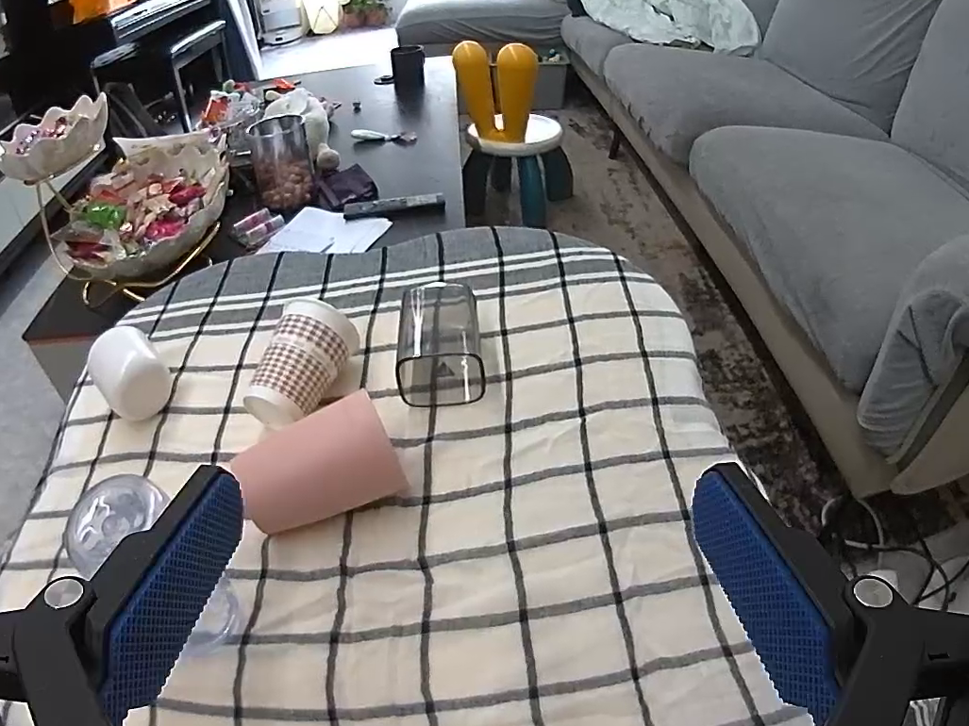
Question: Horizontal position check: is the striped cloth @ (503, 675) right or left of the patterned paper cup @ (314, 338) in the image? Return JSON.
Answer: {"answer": "right"}

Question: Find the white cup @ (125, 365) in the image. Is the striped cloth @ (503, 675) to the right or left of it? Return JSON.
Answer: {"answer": "right"}

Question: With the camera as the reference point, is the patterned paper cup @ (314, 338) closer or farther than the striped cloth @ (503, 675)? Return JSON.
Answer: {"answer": "farther"}

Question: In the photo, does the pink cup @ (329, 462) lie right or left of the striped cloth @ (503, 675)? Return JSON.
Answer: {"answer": "left"}

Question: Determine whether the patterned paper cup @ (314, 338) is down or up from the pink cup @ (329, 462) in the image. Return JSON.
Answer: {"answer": "up"}

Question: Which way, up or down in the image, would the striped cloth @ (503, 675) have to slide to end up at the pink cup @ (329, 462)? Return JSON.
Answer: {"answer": "up"}

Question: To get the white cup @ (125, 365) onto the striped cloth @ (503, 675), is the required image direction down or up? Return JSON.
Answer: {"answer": "down"}

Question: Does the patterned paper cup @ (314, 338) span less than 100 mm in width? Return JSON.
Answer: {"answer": true}

